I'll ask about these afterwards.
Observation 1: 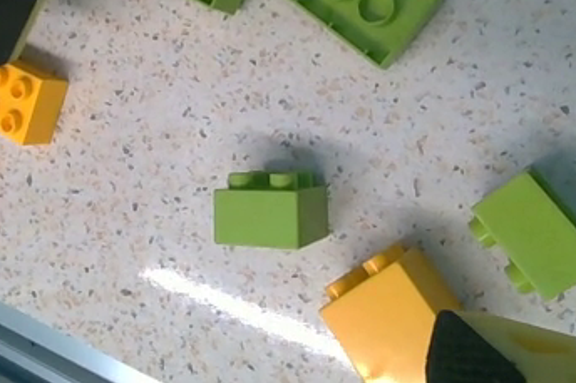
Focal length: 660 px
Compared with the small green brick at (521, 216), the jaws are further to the left in the image.
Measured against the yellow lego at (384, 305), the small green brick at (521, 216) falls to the right in the image.
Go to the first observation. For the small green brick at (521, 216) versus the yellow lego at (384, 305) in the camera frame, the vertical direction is up.
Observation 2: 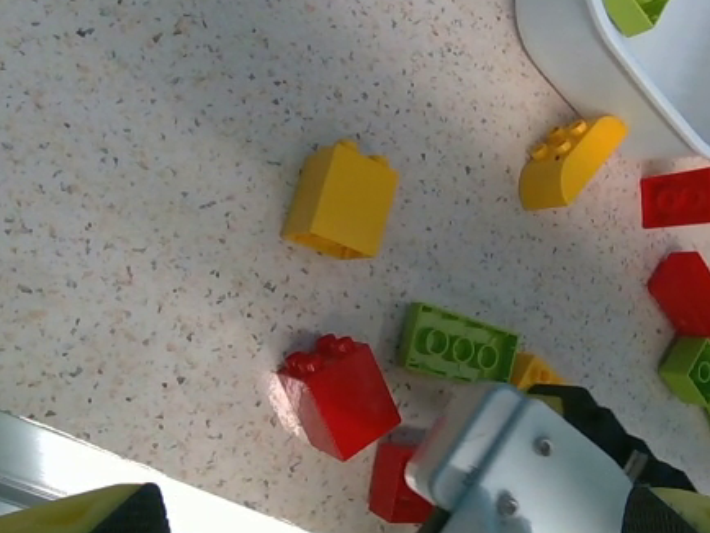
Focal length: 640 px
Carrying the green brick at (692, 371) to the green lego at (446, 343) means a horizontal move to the left in the frame.
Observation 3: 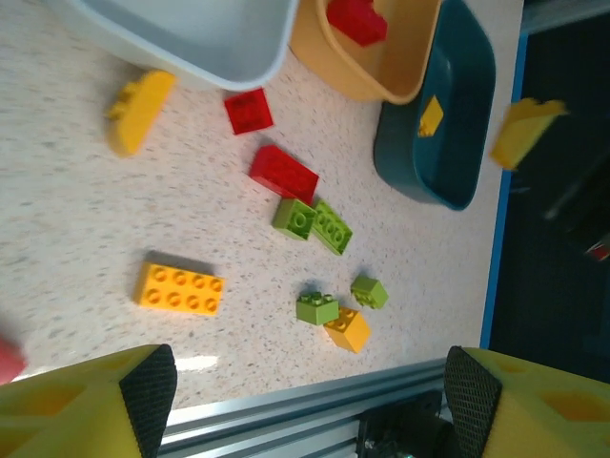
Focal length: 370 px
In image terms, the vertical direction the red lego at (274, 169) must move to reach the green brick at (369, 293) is down.
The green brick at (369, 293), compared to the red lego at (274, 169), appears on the right side in the image.
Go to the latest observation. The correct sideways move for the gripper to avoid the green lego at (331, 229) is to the left.
